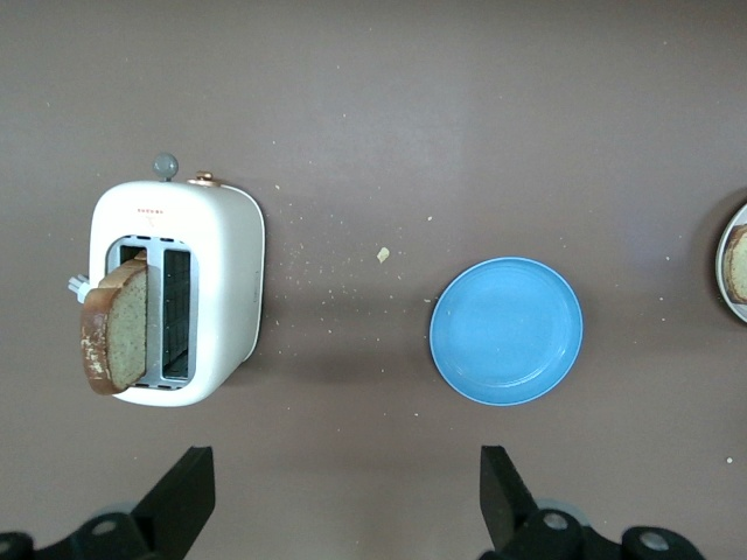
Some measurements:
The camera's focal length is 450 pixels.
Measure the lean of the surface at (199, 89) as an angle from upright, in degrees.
90°
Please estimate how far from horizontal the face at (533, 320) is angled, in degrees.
3°
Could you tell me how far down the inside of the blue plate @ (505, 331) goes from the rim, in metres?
0.017 metres
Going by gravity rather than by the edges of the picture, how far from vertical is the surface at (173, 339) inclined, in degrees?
3°
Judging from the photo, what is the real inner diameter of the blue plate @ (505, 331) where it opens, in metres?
0.185 metres
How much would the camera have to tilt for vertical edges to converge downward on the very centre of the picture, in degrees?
9°
